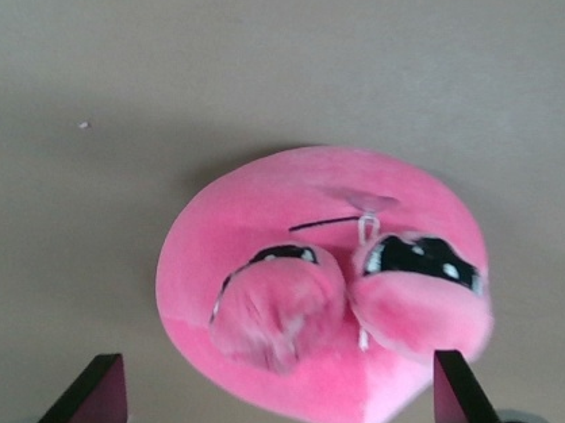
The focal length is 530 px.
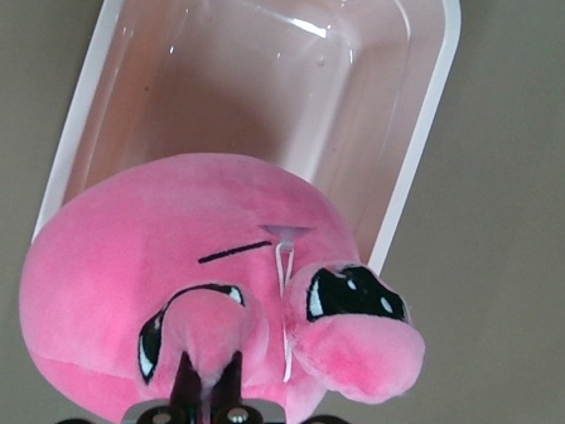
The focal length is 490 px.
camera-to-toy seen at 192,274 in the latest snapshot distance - 215 mm
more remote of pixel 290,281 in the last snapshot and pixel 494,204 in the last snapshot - pixel 494,204 in the last snapshot
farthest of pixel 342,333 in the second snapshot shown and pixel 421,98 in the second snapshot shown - pixel 421,98 in the second snapshot shown
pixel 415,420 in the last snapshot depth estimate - 528 mm
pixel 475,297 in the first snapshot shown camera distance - 238 mm
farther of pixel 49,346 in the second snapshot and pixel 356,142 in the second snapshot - pixel 356,142 in the second snapshot
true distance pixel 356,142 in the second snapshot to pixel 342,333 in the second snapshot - 284 mm
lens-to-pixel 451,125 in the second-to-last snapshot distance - 331 mm
